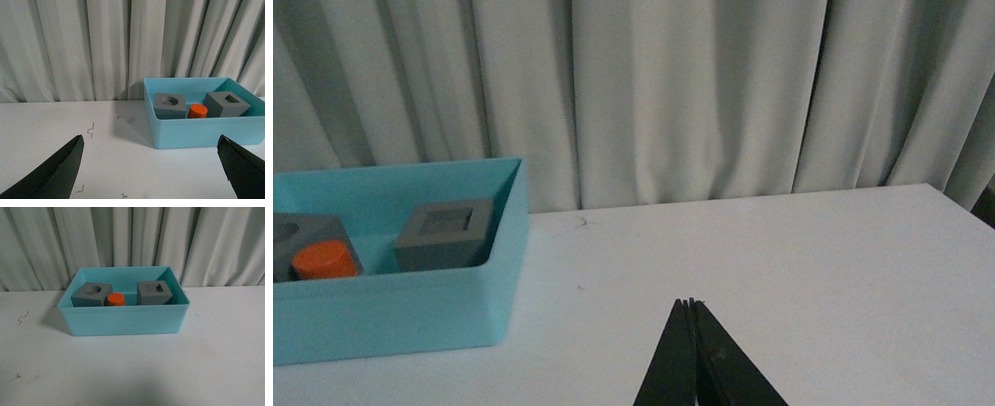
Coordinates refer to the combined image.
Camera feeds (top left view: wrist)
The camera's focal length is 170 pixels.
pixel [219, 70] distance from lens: 59 centimeters.
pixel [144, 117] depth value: 55 centimeters.
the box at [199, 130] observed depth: 39 centimeters.
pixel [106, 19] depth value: 46 centimeters.
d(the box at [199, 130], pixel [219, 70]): 31 centimeters.
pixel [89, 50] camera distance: 53 centimeters.
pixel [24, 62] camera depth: 52 centimeters.
